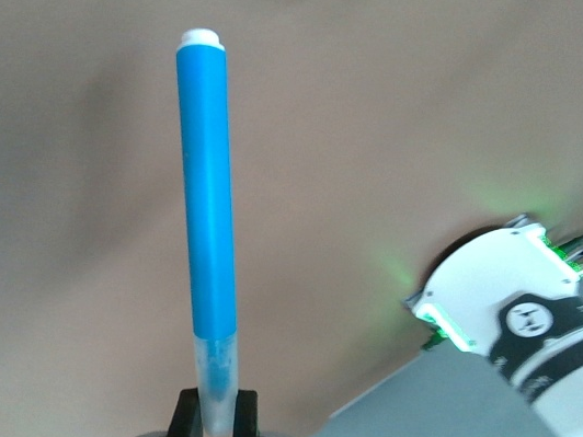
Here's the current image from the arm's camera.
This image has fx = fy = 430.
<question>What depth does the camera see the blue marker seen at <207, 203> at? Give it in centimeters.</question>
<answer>12.8 centimeters</answer>
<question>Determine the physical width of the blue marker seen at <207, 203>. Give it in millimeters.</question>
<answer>15 millimeters</answer>
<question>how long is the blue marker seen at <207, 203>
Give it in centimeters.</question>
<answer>13.4 centimeters</answer>
